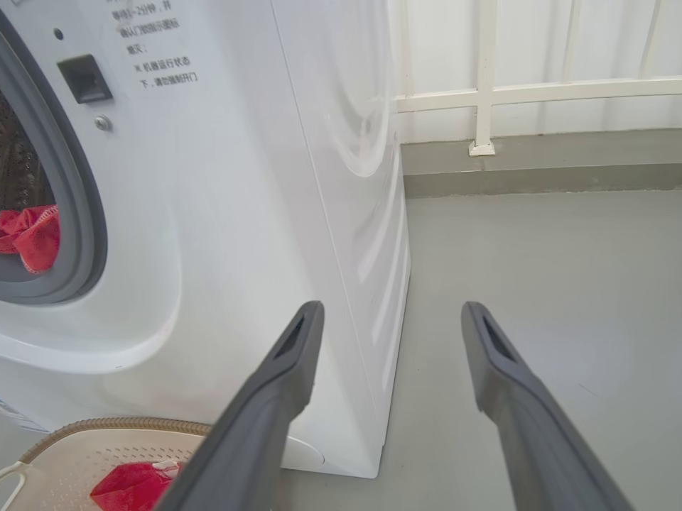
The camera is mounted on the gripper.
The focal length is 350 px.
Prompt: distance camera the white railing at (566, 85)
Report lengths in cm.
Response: 92.2 cm from the camera.

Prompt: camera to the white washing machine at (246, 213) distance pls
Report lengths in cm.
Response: Roughly 20.3 cm.

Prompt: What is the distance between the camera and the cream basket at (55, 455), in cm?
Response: The camera is 42.1 cm from the cream basket at (55, 455).

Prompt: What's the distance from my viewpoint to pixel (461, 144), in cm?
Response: About 115.3 cm from the camera.

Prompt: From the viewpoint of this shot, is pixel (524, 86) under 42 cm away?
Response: no

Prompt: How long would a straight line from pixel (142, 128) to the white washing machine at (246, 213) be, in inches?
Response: ~2.5 in

